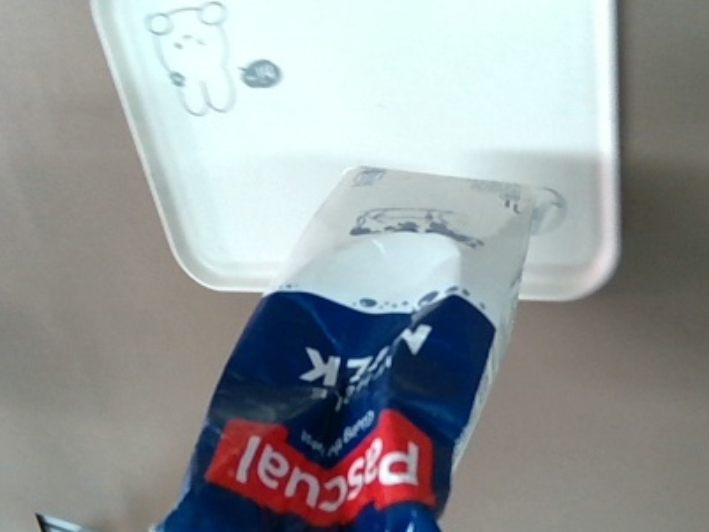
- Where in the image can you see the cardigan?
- The camera can't see the cardigan from here.
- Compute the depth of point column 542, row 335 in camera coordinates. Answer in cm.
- Approximately 41.1 cm.
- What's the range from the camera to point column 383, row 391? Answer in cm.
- Approximately 12.1 cm.
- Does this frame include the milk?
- Yes.
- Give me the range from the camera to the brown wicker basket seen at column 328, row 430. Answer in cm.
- I can't tell, because I don't see any brown wicker basket.
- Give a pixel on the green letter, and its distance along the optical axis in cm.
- I can't find the green letter in this picture.
